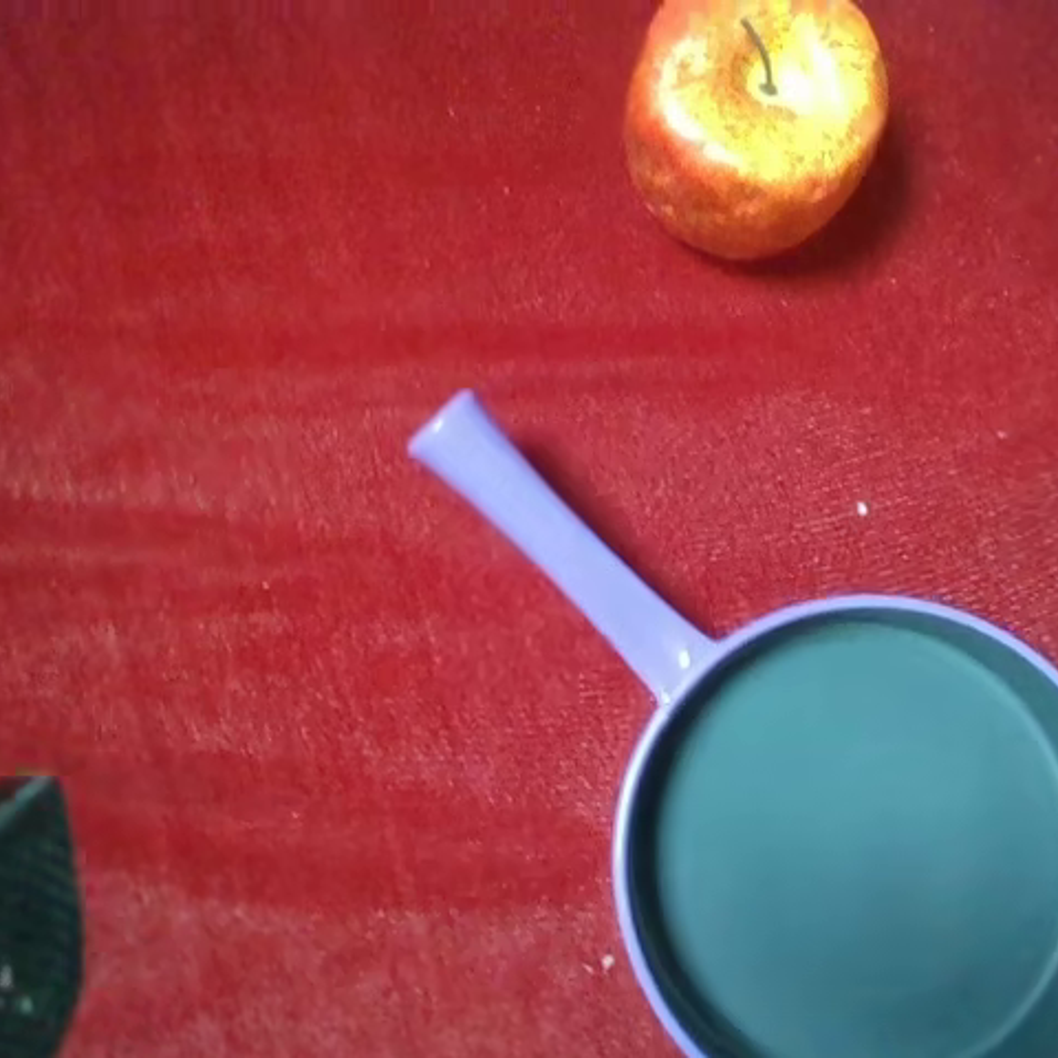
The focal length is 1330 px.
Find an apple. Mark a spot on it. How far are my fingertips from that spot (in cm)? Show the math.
Where the fingertips would meet: pixel (628, 862), depth ≈ 12.4 cm
Apple: pixel (759, 98), depth ≈ 36.7 cm
Forward = object depth − fingertip depth = 36.7 − 12.4 = 24.3 cm
Right of the fingertips ≈ 4.2 cm
Down from the fingertips ≈ -15.0 cm
Distance = √(forward² + right² + down²) = √(24.3² + 4.2² + (-15.0)²) = 28.9 cm
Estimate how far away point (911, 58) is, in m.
0.430
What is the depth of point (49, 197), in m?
0.415
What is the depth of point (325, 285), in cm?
41.4
